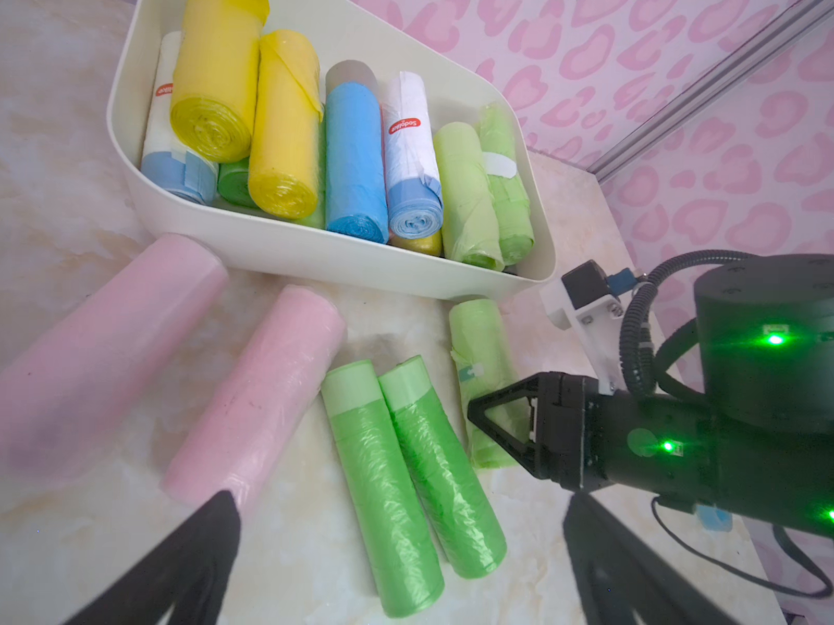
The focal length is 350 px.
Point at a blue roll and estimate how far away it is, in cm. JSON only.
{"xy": [355, 167], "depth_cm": 24.7}
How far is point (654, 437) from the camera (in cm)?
18.3
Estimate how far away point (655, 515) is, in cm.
39.1
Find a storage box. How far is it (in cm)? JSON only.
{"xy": [257, 244], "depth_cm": 22.3}
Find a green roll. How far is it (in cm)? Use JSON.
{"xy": [403, 558], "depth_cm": 21.0}
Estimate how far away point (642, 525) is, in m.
0.39
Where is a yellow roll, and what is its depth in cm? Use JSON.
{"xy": [212, 113], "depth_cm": 20.9}
